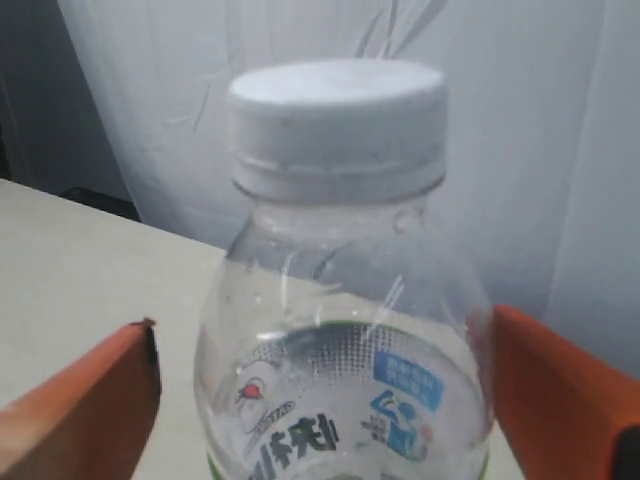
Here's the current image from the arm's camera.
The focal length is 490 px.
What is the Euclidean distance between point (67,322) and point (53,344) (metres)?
Straight line: 0.027 m.
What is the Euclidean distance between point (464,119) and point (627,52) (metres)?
Straight line: 0.106 m.
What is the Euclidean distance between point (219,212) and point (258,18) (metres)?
Straight line: 0.219 m.
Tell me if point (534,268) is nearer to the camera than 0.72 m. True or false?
True.
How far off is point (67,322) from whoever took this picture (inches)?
It's about 15.6 in away.
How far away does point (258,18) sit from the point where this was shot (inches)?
About 16.7 in.
